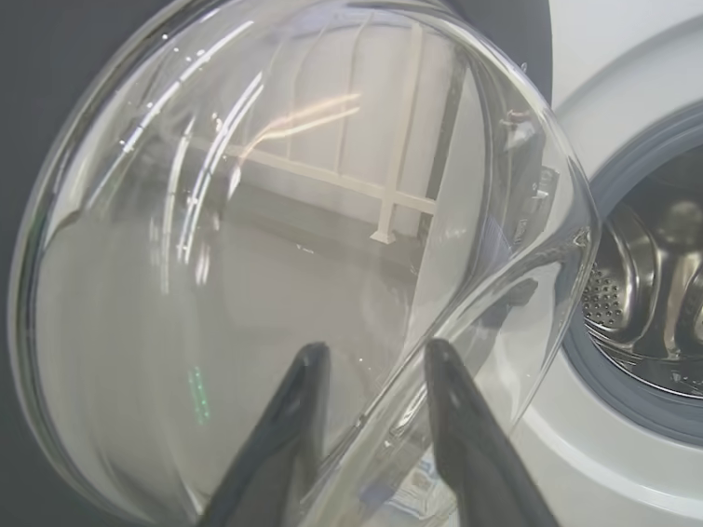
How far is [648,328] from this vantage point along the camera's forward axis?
0.43 m

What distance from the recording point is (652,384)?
0.43 meters

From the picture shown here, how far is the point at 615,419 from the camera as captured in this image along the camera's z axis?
0.45 m

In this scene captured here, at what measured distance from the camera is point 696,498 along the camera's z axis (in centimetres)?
42.5

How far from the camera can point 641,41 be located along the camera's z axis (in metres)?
0.32

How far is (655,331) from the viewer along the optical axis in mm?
433

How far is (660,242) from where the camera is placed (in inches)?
16.09

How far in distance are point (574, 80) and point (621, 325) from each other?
24.8cm

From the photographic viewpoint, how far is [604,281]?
1.450 ft

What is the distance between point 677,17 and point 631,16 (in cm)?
3.2

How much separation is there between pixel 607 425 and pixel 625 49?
354 millimetres

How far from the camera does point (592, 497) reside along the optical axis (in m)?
0.47

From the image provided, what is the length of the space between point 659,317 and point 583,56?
266 mm

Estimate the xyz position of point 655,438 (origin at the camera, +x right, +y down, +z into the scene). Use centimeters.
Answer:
(30.7, 17.7, 43.3)

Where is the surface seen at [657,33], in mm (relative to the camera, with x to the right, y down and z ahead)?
(224, -170, 317)

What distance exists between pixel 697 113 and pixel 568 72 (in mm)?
108

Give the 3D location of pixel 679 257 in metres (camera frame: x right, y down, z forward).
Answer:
(0.310, -0.006, 0.408)

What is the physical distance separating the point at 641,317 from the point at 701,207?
0.389ft
